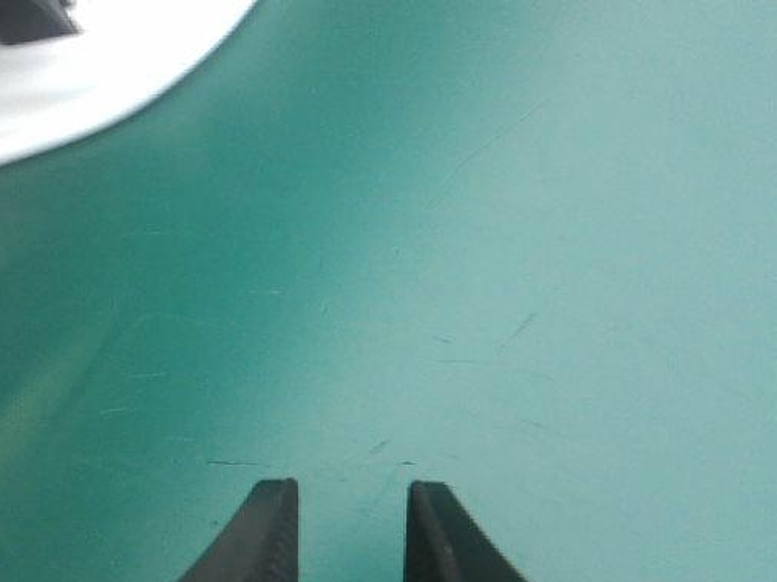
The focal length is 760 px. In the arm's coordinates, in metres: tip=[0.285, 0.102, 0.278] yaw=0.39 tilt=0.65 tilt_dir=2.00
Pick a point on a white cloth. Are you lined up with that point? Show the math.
White cloth: at (47, 93)
Spot straight below the gripper: (354, 550)
Offset right in the image ≈ -0.152 m
Offset up in the image ≈ 0.211 m
Image right, in the arm's axes = (cos(yaw), sin(yaw)) = (cos(0.39), sin(0.39)) = (0.925, 0.380)
Image up, in the arm's axes = (-sin(yaw), cos(yaw)) = (-0.380, 0.925)
Move = offset right × image right + offset up × image up = -0.152 × (0.925, 0.380) + 0.211 × (-0.380, 0.925) = (-0.221, 0.137) m
New position = tip + move = (0.285, 0.102) + (-0.221, 0.137) = (0.064, 0.239) m
Length of the move = √((-0.221)² + 0.137²) = 0.260 m
Lined up (within 0.02 m)? 0.260 ≥ 0.02, so no
